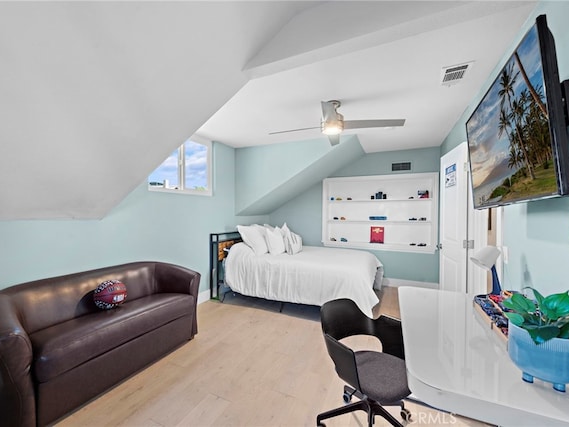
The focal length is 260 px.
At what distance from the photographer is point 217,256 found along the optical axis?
155 inches

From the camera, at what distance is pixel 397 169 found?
15.6 feet

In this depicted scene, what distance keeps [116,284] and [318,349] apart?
6.38 feet

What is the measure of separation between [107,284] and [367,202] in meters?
4.27

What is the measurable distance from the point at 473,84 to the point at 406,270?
3.23 metres

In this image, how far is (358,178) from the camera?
4.98 metres

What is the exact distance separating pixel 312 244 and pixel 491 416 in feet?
15.1

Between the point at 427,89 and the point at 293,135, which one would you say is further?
the point at 293,135

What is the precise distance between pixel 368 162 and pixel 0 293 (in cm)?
502

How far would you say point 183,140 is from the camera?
2.13 metres

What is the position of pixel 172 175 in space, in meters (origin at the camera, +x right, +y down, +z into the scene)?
(-1.50, -0.51, 3.38)

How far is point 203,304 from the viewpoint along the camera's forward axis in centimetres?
370

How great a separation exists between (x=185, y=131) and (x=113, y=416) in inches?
80.9

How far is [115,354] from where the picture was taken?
1842mm

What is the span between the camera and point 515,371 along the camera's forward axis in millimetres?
830

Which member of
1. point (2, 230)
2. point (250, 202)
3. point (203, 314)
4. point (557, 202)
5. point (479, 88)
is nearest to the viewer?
point (557, 202)

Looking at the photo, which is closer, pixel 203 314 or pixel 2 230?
pixel 2 230

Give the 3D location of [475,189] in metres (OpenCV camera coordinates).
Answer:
(1.33, -0.17, 1.88)

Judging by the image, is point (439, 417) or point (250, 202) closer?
point (439, 417)

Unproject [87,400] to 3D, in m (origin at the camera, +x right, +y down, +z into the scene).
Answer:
(-1.36, 1.29, 1.72)

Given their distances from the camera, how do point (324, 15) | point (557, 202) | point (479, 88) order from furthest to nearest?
point (479, 88), point (324, 15), point (557, 202)

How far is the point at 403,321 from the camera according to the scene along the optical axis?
125cm

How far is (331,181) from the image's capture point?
5.17m
